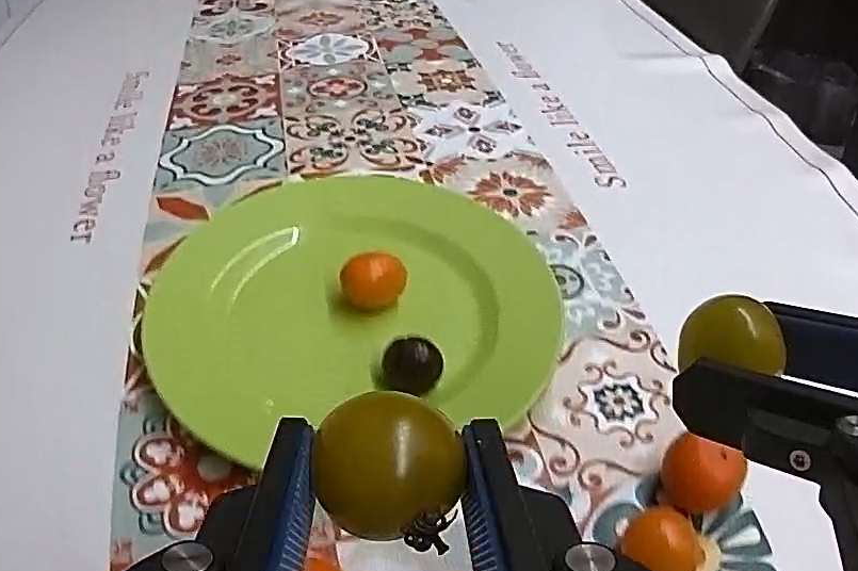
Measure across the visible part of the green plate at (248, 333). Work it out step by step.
Actual size ≈ 22.2 cm
Opposite edges: (142, 345), (554, 279)
Apparent size = √((554 - 142)² + (345 - 279)²) = 417 px
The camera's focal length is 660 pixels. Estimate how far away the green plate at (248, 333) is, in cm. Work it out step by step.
Depth = focal length · actual size / apparent size = 660 · 22.2 / 417 = 35.1 cm
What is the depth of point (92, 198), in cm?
44.9
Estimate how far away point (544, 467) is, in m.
0.288
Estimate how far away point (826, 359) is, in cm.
13.6
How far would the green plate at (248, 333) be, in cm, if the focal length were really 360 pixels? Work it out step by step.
Depth = focal length · actual size / apparent size = 360 · 22.2 / 417 = 19.2 cm
